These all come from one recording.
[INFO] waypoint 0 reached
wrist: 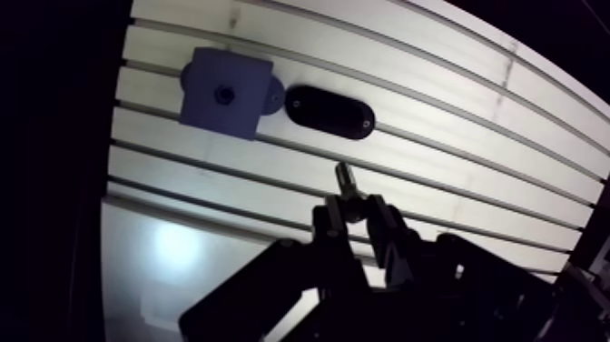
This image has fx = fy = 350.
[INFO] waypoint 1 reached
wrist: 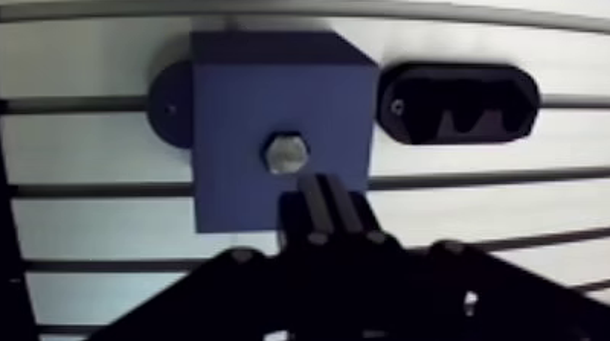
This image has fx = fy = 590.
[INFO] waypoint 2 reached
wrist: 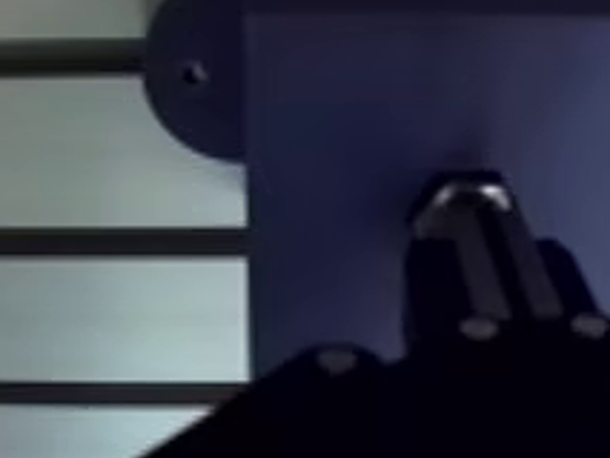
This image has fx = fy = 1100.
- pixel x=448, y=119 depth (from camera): 17.8cm
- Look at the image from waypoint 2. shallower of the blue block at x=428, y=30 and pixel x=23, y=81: The blue block at x=428, y=30
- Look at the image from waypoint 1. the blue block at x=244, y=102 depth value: 22.9cm
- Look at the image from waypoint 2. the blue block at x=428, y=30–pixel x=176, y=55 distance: 8.2cm
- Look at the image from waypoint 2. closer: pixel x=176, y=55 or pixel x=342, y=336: Pixel x=342, y=336
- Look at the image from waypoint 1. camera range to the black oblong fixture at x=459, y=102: 29.1cm
